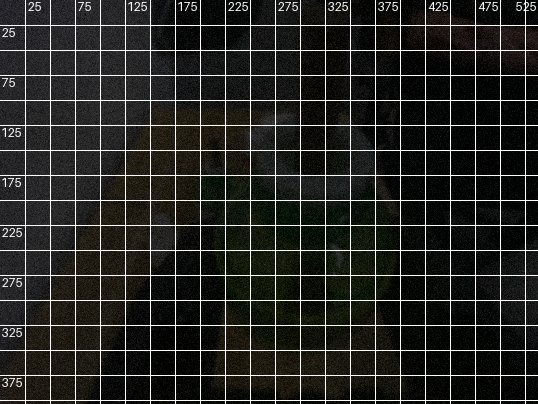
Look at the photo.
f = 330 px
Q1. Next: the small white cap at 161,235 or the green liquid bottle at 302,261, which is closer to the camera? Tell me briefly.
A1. The green liquid bottle.

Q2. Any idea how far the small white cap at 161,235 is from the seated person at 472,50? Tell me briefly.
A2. Straight line: 31.4 inches.

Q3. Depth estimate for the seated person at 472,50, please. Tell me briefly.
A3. Somewhere near 28.5 inches.

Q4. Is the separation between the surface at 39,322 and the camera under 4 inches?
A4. no

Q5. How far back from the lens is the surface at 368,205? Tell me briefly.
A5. Approximately 2.6 inches.

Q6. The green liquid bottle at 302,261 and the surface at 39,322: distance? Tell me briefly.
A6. Estimated: 9.3 inches.

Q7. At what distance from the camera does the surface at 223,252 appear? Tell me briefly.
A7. 2.8 inches or so.

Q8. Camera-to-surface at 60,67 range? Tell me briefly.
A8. Around 12.5 inches.

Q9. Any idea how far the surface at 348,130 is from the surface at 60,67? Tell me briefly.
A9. 13.6 inches or so.

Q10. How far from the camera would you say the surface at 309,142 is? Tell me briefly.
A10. It's roughly 2.4 inches from the lens.

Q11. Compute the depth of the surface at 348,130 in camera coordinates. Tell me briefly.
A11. Estimated at 2.7 inches.

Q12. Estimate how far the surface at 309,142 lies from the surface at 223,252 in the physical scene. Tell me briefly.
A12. About 1.2 inches.

